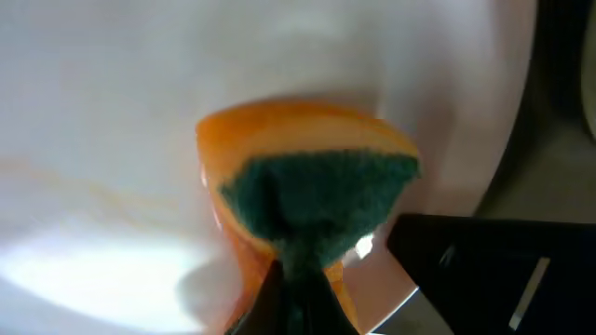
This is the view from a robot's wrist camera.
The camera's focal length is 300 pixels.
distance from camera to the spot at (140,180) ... 10.0 cm.
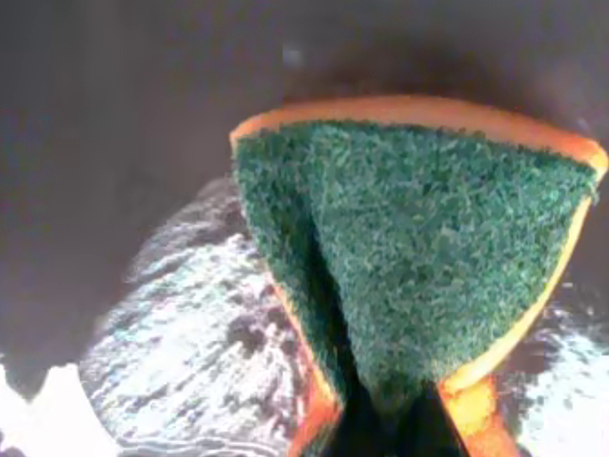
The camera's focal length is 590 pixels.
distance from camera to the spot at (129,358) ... 12.9 cm.
